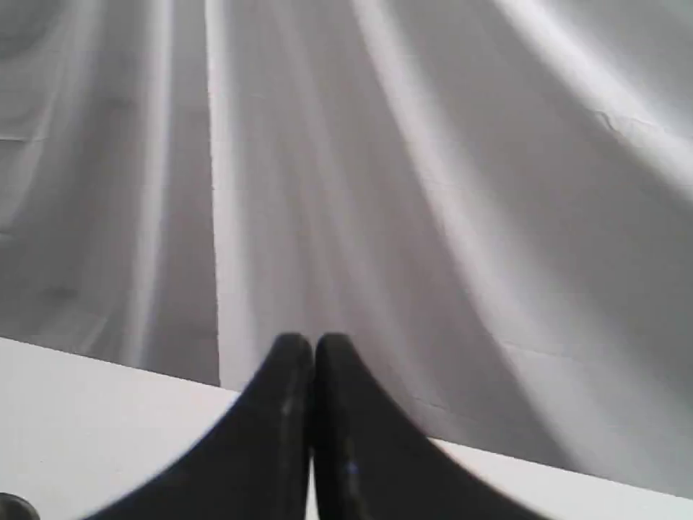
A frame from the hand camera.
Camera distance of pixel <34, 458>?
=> 607 millimetres.
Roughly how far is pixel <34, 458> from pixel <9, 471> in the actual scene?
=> 23 millimetres.
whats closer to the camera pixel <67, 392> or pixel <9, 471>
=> Pixel <9, 471>.
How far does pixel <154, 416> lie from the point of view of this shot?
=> 678 millimetres.
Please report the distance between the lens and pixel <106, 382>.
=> 720 millimetres.
